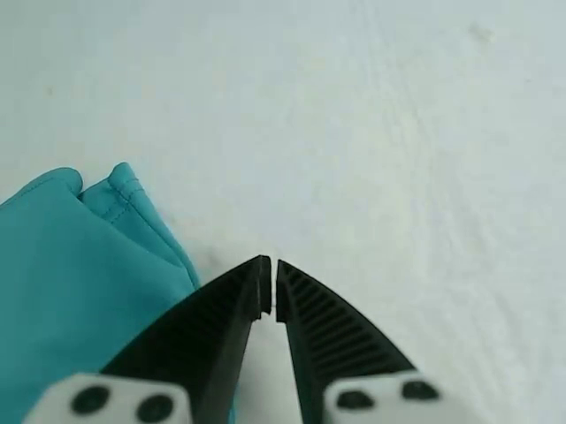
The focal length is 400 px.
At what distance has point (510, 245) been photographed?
160mm

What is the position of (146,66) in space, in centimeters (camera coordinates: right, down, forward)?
(-8.1, -8.0, 22.1)

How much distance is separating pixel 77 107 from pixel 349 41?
0.151 metres

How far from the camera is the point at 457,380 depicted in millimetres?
149

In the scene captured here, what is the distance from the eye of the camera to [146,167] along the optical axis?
7.90 inches

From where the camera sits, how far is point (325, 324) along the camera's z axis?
99 millimetres

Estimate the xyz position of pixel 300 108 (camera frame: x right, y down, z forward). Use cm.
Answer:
(0.4, -5.1, 19.6)

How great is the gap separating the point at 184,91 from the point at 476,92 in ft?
0.473

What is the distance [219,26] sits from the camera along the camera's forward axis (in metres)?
0.221

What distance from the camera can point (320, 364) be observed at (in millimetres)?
86

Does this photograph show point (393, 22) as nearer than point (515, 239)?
No

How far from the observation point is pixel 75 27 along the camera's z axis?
0.785 ft

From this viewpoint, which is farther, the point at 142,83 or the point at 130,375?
the point at 142,83

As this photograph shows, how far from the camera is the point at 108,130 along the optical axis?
0.694 feet

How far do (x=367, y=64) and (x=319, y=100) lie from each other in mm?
30

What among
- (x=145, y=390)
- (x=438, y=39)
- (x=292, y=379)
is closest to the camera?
(x=145, y=390)

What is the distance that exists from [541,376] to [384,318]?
0.192ft

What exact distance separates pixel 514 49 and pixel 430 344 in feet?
0.460

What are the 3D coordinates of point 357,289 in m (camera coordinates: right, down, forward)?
(0.027, 0.032, 0.165)

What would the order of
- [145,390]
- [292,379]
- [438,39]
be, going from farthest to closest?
[438,39]
[292,379]
[145,390]

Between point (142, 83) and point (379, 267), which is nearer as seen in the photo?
point (379, 267)

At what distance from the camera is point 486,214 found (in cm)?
16.5

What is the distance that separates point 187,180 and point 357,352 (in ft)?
0.435
